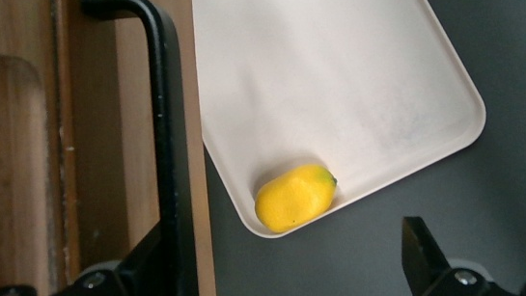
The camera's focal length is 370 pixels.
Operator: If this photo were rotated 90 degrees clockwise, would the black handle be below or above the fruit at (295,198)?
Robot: above
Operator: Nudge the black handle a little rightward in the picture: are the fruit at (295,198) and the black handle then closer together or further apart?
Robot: closer together
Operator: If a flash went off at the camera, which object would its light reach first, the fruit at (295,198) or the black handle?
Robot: the black handle
